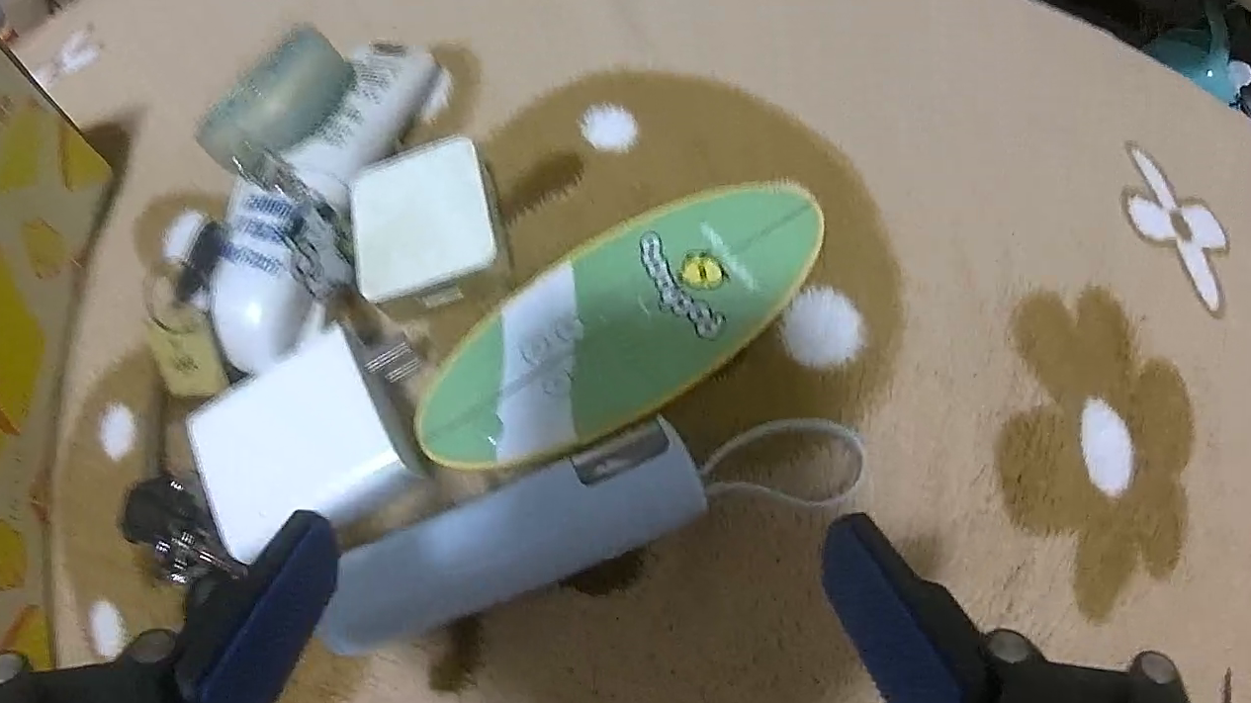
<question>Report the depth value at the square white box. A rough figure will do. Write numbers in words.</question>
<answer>seven inches</answer>
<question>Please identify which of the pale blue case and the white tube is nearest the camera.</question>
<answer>the pale blue case</answer>
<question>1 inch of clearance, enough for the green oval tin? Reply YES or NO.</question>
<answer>NO</answer>
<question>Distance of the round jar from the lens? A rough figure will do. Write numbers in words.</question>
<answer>seven inches</answer>
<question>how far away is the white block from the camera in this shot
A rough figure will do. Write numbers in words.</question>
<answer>six inches</answer>
